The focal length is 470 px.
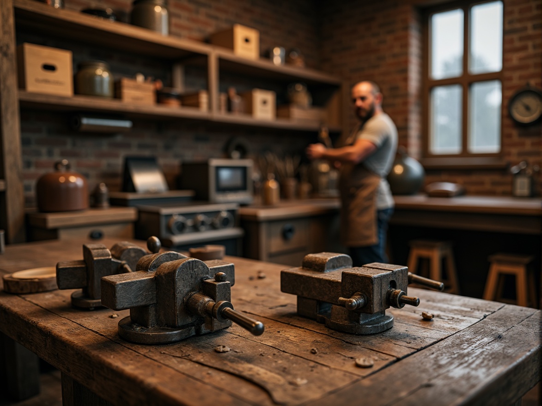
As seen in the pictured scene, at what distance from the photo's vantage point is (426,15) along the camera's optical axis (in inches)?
183

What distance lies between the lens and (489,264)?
3.74 m

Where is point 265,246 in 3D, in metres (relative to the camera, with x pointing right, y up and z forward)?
(-0.04, -0.31, 3.28)

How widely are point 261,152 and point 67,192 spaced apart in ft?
7.40

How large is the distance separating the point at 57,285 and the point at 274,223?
6.74 feet

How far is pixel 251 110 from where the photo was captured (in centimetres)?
404

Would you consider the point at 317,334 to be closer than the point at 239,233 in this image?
Yes

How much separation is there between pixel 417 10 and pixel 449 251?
96.8 inches

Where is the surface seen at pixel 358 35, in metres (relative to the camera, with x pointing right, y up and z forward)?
(0.93, 1.77, 4.94)

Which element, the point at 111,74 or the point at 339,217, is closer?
the point at 111,74

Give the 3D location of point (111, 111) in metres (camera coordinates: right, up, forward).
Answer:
(-1.07, 0.61, 3.15)

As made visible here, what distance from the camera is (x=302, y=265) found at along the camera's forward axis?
1.16 m

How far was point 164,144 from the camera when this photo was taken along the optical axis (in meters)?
3.80

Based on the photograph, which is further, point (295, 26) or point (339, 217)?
point (295, 26)

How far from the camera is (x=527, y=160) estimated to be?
3.93 metres

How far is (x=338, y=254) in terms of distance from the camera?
117 cm

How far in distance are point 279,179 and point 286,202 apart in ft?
2.44

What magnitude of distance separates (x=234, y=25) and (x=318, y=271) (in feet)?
12.1

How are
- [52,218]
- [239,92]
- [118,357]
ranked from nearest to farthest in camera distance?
[118,357]
[52,218]
[239,92]

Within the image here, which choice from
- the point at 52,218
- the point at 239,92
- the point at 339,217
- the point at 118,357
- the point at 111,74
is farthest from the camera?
the point at 239,92

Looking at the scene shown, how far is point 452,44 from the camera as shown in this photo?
14.6ft

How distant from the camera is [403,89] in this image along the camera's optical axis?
459 cm

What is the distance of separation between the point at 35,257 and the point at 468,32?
409 centimetres
